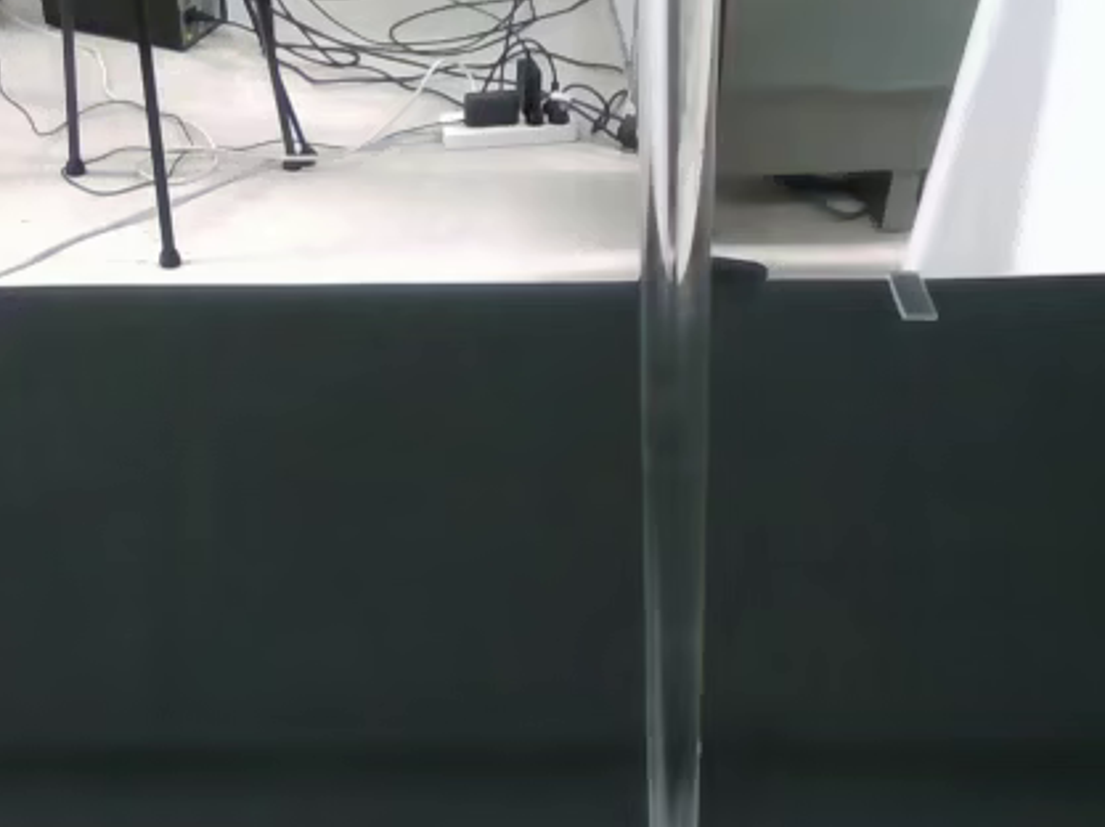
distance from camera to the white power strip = 2.586 m
